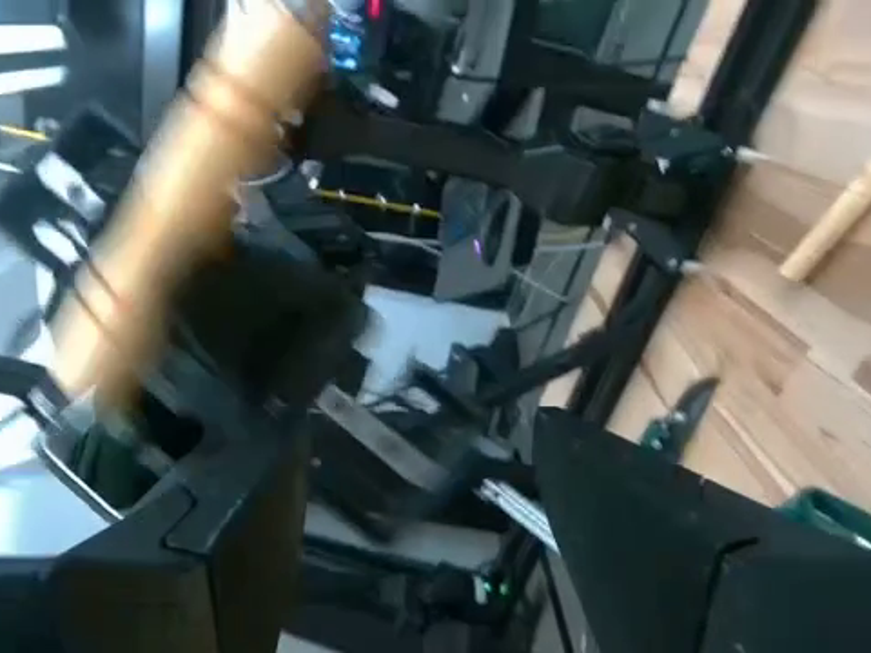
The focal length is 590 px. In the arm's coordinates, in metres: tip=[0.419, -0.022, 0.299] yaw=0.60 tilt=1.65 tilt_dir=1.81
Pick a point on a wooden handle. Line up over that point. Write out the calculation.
Wooden handle: at (850, 207)
Going straight down, the gripper lands: right of the image
Gap right in the image ≈ 0.167 m (as if seen from straight overhead; perspective puts the point's pixel left of the landing spot)
Gap up in the image ≈ 0.270 m
Image right, in the arm's axes = (cos(yaw), sin(yaw)) = (cos(0.60), sin(0.60)) = (0.825, 0.565)
Image up, in the arm's axes = (-sin(yaw), cos(yaw)) = (-0.565, 0.825)
Move = gap right * image right + gap up * image up = 0.167 * (0.825, 0.565) + 0.270 * (-0.565, 0.825) = (-0.015, 0.317) m
New position = tip + move = (0.419, -0.022) + (-0.015, 0.317) = (0.404, 0.295) m
Distance to move = sqrt((-0.015)^2 + 0.317^2) = 0.317 m
Lined up before the move (within 0.02 m)? 0.317 >= 0.02, so no
